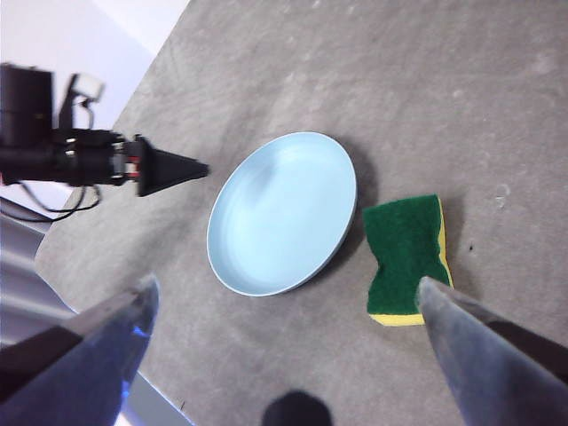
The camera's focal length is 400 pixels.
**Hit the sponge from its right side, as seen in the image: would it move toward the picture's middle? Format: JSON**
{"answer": "yes"}

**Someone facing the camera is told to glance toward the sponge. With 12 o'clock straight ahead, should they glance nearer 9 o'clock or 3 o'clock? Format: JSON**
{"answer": "9 o'clock"}

